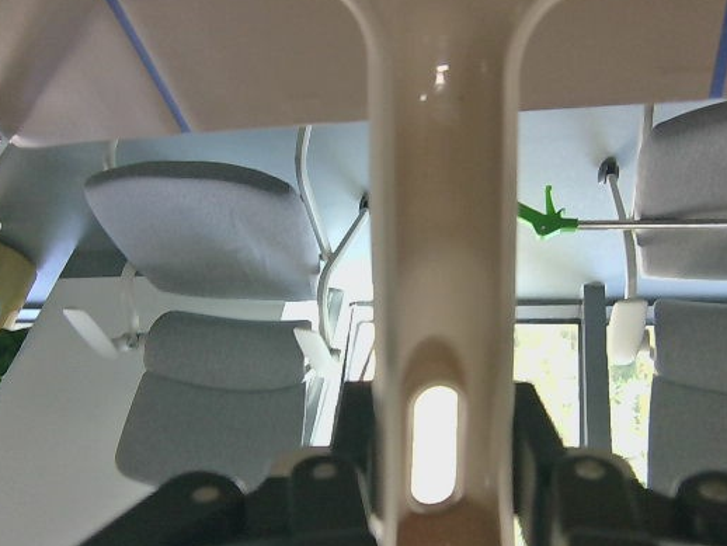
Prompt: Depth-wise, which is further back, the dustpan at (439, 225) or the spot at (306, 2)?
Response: the spot at (306, 2)

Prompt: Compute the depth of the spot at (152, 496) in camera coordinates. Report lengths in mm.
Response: approximately 102 millimeters

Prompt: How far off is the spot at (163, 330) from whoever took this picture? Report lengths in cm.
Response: approximately 149.4 centimeters

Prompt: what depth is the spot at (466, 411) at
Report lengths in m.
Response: approximately 0.138 meters

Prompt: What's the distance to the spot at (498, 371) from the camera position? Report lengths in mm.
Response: approximately 137 millimeters

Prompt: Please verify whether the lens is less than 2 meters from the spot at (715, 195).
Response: yep

